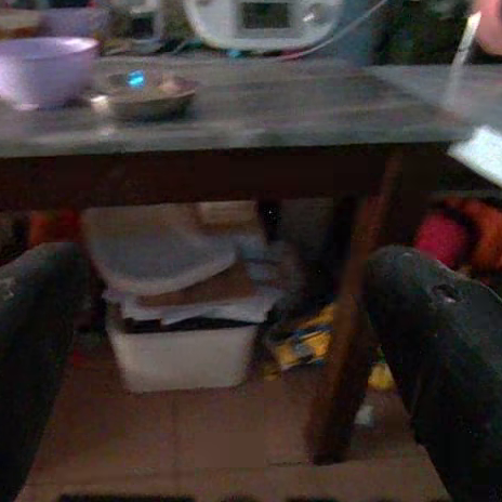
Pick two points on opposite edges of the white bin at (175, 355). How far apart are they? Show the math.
Real size: about 29.6 cm
Edge pixels: (112, 347), (248, 365)
Size in pixels = sqrt((248 - 112)^2 + (365 - 347)^2) = 137 px
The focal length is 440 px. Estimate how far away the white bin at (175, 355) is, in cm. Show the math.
Distance = focal length * real size / size in pixels = 440 * 29.6 / 137 = 95.1 cm
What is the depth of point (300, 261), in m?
1.015
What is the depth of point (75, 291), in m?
0.093
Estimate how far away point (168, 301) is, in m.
0.873
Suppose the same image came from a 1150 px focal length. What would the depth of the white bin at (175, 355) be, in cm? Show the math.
Distance = focal length * real size / size in pixels = 1150 * 29.6 / 137 = 248.5 cm
